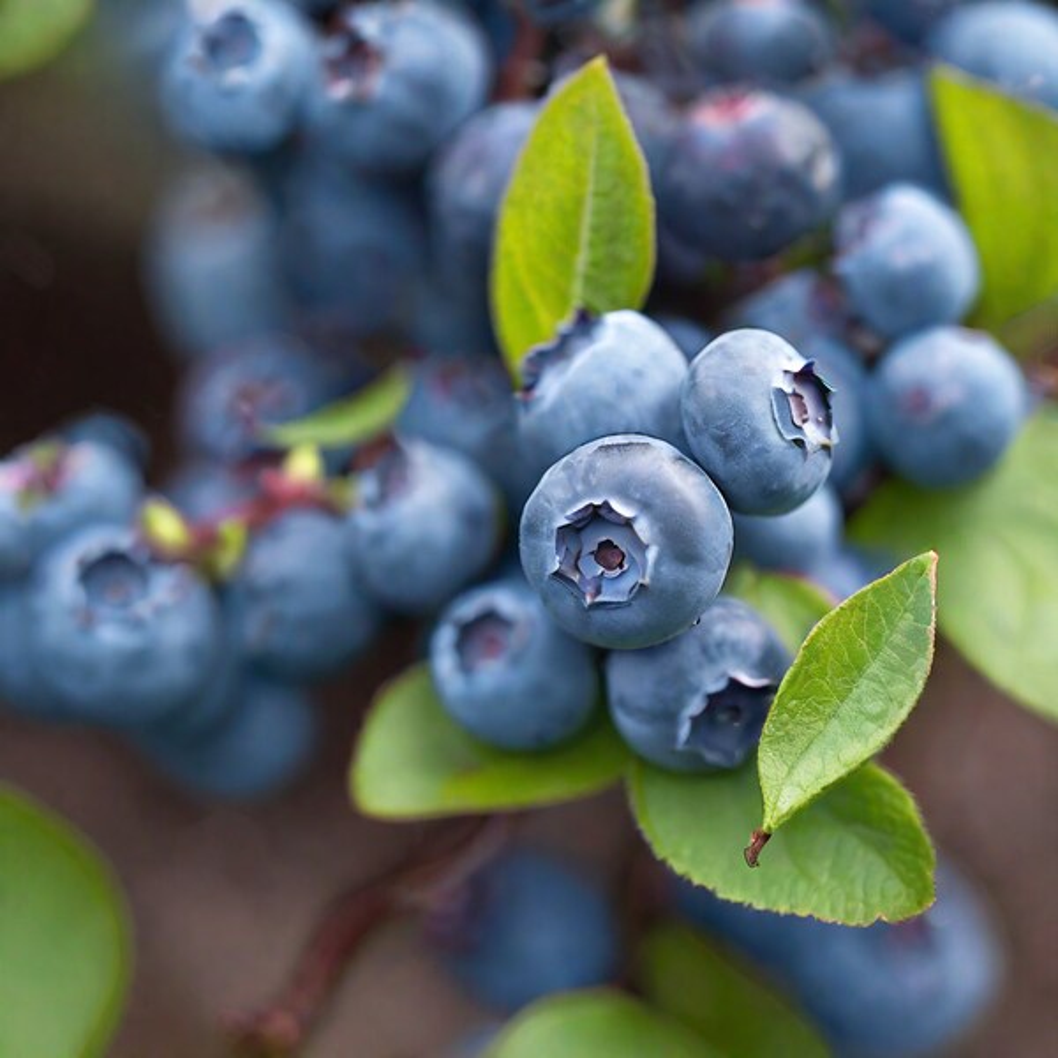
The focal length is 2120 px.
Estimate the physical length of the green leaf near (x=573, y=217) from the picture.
2.6 centimeters
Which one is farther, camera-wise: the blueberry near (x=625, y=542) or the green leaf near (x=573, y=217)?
The green leaf
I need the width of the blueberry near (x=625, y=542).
1.4 centimeters
